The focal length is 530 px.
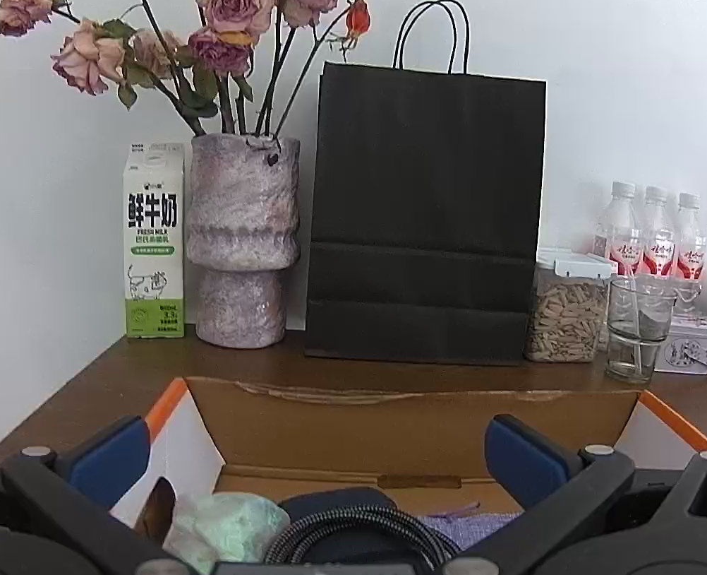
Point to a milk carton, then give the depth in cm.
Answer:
(154, 239), 58.3 cm

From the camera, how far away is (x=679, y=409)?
477 millimetres

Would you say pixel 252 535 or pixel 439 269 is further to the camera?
pixel 439 269

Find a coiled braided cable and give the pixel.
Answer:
(358, 530)

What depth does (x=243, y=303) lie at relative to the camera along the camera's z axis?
59.0 centimetres

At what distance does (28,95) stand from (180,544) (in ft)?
2.311

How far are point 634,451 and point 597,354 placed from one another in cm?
33.9

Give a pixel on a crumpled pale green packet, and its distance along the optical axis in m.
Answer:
(226, 527), 0.206 m

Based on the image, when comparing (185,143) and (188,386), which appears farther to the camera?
(185,143)

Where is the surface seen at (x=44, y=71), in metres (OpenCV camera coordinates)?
(-0.445, -0.316, 0.624)

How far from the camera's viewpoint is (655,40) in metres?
0.624

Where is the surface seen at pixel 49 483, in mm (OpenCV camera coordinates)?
(-53, 35, 76)

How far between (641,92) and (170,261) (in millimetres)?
681

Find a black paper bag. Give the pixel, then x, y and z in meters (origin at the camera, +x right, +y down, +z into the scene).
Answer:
[425,219], at (0.079, -0.074, 0.570)

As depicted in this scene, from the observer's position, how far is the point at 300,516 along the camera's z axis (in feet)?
0.846

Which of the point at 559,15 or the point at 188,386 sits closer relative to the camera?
the point at 188,386

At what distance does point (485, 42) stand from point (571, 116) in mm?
152

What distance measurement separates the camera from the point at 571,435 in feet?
1.139

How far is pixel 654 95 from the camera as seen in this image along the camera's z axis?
64.2cm

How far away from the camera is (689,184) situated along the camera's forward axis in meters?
0.668

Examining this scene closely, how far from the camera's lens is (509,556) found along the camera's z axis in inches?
2.52
